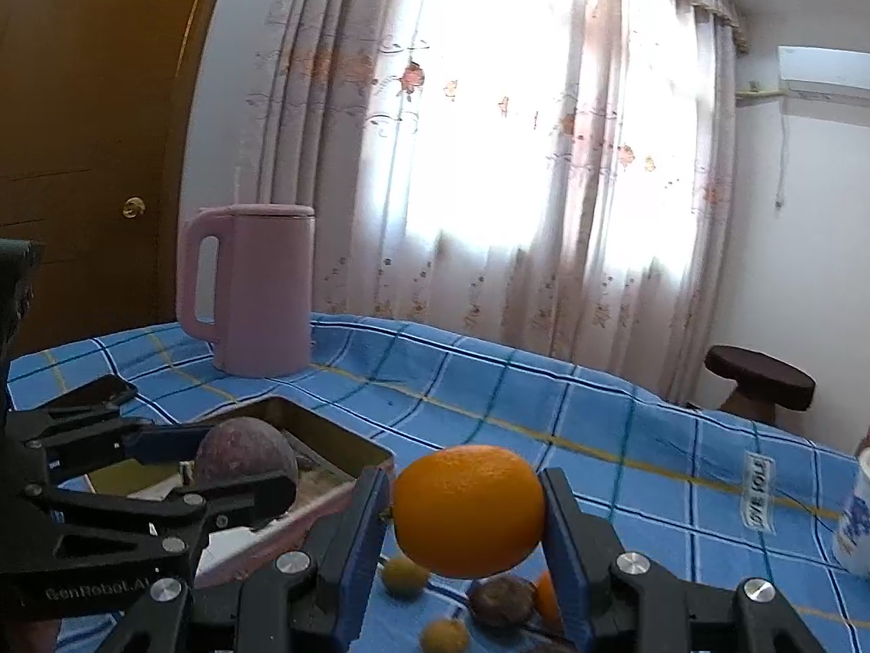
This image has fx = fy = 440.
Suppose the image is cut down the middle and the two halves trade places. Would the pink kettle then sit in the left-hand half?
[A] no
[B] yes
[A] no
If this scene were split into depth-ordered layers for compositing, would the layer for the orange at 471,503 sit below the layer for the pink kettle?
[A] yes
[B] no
[B] no
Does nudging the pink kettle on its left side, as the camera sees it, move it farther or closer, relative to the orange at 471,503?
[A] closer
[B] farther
[A] closer
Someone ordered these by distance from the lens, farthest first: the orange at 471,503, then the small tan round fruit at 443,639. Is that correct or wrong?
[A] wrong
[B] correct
[A] wrong
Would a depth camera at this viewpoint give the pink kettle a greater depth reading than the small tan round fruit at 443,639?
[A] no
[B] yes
[B] yes
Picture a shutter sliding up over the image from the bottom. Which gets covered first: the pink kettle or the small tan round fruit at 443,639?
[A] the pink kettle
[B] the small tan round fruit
[B] the small tan round fruit
